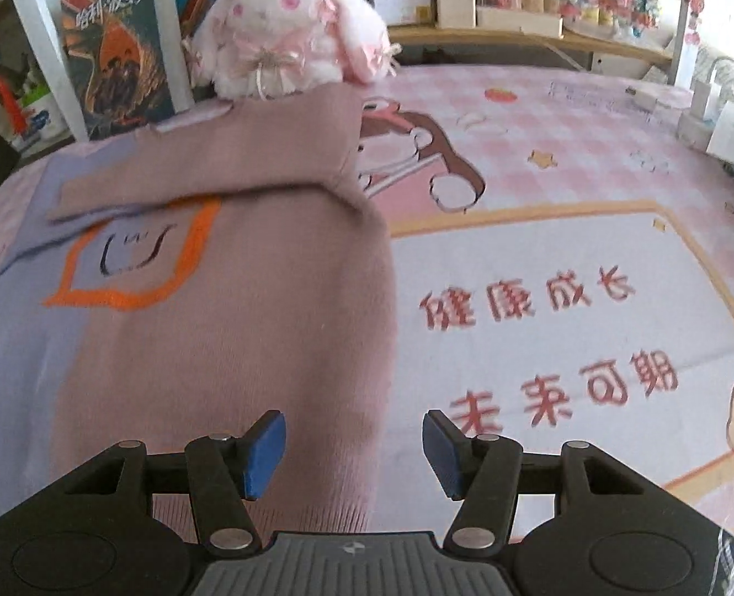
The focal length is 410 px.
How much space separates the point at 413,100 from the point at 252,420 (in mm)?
361

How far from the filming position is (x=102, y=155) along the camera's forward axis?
1.269 ft

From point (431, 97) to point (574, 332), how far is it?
30.7 cm

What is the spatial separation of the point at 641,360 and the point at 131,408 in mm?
269

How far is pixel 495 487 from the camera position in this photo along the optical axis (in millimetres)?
70

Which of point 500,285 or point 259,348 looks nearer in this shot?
point 259,348

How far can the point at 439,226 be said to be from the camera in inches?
10.46

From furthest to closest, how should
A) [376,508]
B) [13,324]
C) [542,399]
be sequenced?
[13,324], [542,399], [376,508]

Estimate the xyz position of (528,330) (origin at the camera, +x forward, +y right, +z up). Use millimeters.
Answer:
(208, 86, -16)

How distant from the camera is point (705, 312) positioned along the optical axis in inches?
7.95

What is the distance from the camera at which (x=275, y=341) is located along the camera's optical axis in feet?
0.663

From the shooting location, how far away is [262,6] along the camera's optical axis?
1.139 ft

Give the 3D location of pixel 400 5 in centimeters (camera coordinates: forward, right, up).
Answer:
(46.0, 4.9, 40.2)

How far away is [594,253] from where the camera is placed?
24.0cm

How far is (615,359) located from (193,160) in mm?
357

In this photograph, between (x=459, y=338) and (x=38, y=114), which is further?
(x=38, y=114)

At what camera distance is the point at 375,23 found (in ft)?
1.278

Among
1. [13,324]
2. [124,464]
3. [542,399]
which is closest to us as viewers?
[124,464]

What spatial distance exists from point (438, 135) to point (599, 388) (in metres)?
0.256

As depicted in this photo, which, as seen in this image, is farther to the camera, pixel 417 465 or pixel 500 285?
pixel 500 285

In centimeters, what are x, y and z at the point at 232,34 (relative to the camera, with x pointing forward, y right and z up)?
(38.0, -14.8, 30.1)

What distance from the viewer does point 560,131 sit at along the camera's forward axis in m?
0.345

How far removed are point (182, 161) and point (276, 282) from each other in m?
0.197
